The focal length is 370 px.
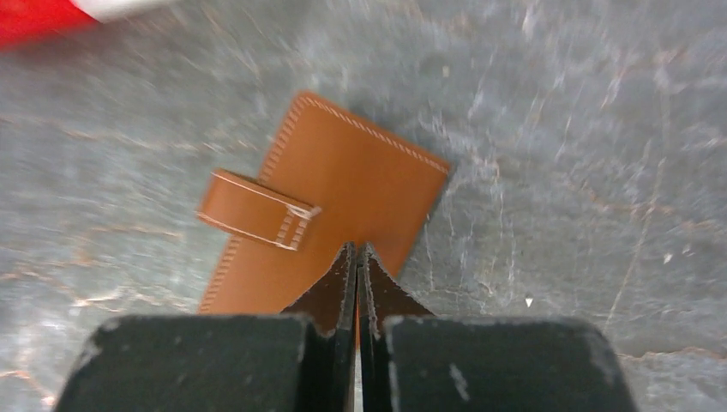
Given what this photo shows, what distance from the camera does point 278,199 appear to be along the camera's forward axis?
0.14m

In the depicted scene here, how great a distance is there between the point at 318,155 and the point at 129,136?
128mm

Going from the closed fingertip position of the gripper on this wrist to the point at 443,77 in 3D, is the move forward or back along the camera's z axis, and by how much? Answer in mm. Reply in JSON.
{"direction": "forward", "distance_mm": 19}

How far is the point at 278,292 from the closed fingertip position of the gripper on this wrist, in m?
0.04

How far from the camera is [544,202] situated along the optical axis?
161mm

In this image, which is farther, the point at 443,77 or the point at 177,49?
the point at 177,49

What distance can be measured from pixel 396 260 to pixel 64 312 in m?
0.20

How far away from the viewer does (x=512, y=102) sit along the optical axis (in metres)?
0.16

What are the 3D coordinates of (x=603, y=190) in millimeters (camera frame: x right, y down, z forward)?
(102, -7, 155)

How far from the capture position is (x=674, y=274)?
0.494ft

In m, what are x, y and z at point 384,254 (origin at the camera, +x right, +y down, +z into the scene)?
(0.010, 0.020, 0.160)

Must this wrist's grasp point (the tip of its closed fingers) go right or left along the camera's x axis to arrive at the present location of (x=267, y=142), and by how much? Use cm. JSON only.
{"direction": "left", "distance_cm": 4.6}

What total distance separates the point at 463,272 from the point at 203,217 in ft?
0.37

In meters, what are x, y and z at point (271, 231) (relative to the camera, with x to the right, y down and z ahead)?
(-0.036, 0.010, 0.147)

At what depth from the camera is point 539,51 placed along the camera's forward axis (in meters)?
0.16

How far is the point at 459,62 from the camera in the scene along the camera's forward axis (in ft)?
0.55

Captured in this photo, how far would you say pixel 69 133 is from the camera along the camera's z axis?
0.704ft

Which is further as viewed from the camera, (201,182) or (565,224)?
(201,182)

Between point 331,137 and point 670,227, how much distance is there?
14.4 centimetres

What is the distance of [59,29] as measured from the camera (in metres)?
0.18

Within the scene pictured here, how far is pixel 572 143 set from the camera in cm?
15.8

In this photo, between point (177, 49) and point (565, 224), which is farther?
point (177, 49)

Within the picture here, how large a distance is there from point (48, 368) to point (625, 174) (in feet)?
1.07

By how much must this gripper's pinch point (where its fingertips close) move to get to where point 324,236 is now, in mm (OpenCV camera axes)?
(-14, -5, 3)
